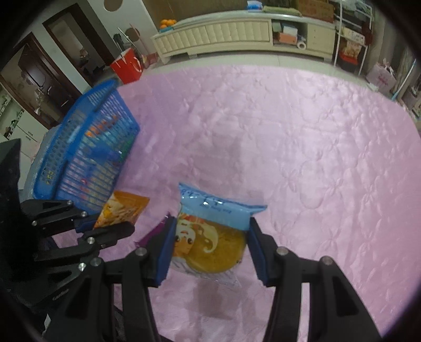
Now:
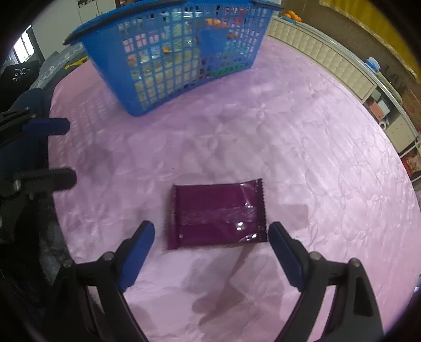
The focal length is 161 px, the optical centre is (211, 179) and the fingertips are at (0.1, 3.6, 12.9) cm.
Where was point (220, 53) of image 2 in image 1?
[111, 150]
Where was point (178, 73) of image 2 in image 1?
[101, 184]
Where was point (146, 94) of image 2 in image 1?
[97, 206]
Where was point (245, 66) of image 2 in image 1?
[136, 131]
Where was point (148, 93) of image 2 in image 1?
[98, 205]
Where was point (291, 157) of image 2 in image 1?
[184, 181]
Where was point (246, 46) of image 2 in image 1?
[125, 118]
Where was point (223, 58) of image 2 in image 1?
[117, 144]
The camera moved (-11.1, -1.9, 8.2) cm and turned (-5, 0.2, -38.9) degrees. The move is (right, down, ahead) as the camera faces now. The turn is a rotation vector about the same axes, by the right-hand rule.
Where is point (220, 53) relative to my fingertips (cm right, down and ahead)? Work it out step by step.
Same point in image 1: (111, 150)
Lens distortion: too large to triangulate
Depth ≈ 14.4 cm
Right of the camera ≈ 1.0 cm
Down from the camera ≈ -14.5 cm
Offset = (right, down, depth) − fingertips = (1.0, -14.5, 14.4) − (0.1, 3.6, 12.9) = (0.9, -18.1, 1.5) cm
Would the fingertips close on that exact spot? no
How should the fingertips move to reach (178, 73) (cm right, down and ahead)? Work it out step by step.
Same point in image 1: (101, 184)
Lens distortion: too large to triangulate
Depth ≈ 13.8 cm
Right of the camera ≈ -3.4 cm
Down from the camera ≈ -10.9 cm
Offset = (right, down, depth) − fingertips = (-3.4, -10.9, 13.8) − (0.1, 3.6, 12.9) = (-3.5, -14.5, 0.9) cm
Would the fingertips close on that exact spot? no
